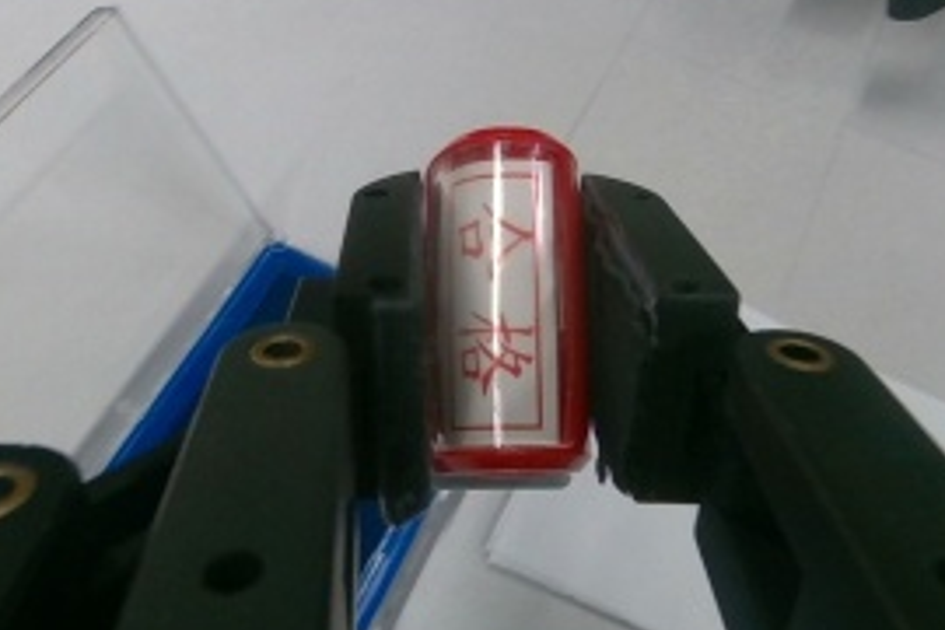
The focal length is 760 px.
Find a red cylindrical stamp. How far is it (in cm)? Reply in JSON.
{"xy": [505, 320], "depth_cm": 10.2}
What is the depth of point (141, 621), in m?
0.050
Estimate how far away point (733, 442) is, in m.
0.081
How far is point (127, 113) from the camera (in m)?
0.282
